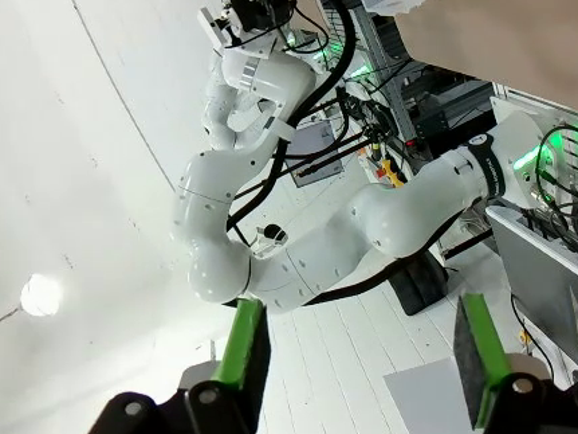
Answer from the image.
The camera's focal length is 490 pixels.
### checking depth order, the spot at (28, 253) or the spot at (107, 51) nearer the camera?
spot at (107, 51)

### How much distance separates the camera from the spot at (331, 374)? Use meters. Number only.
3.04

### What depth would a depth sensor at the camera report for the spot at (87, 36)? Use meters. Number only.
3.80

